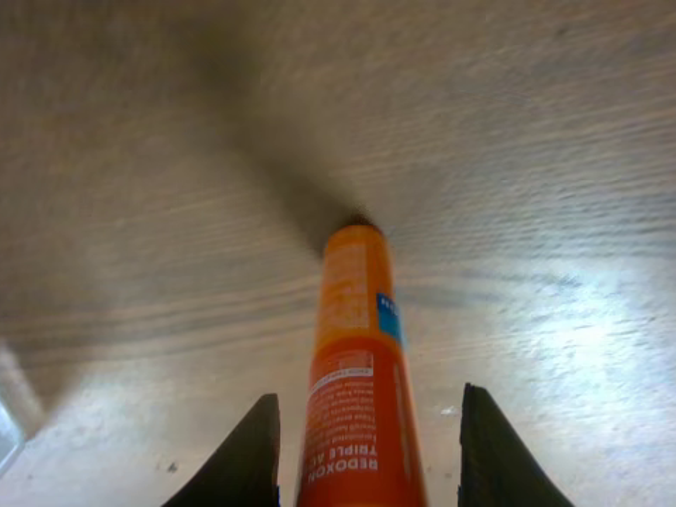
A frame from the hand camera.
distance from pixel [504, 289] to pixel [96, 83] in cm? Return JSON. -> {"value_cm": 18.0}
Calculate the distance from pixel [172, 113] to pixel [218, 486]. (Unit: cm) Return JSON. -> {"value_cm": 14.5}
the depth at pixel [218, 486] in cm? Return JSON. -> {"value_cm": 6.3}
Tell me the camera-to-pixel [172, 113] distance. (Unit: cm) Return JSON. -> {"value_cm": 17.1}
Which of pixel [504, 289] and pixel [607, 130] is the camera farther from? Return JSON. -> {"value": "pixel [504, 289]"}
